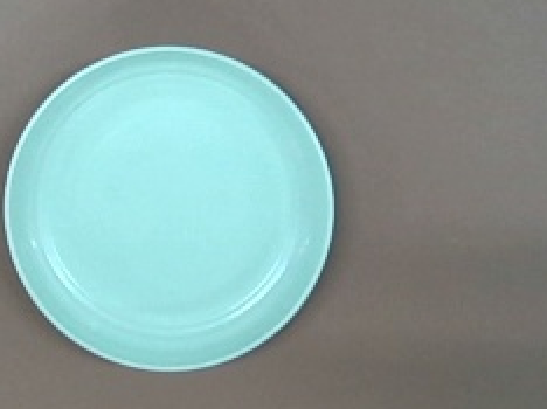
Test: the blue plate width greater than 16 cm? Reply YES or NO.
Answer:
YES
